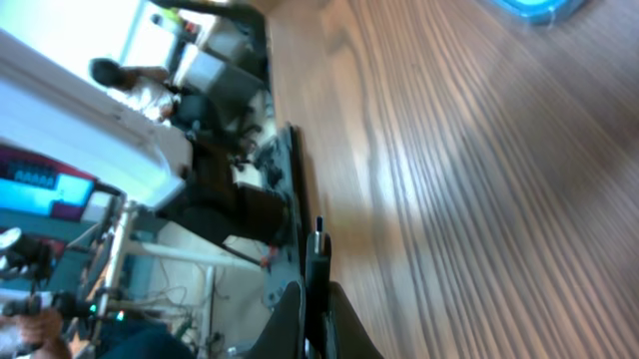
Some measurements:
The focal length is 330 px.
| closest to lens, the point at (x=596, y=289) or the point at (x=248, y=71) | The point at (x=596, y=289) |
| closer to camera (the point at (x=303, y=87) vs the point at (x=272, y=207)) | The point at (x=272, y=207) |
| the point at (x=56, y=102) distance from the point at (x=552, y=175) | 13.1 inches |
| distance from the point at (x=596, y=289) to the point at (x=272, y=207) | 10.9 inches |
